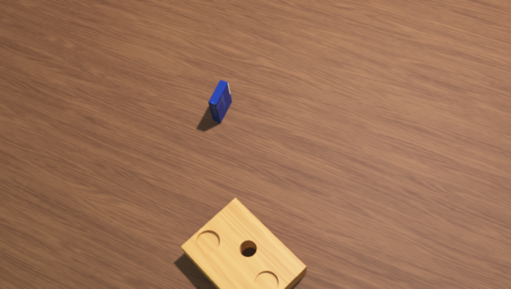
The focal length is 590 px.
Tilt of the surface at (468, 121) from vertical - 90 deg
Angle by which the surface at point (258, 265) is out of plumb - 90 deg
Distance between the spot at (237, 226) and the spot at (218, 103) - 213 millimetres
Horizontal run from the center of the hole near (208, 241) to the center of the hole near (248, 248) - 63 millimetres
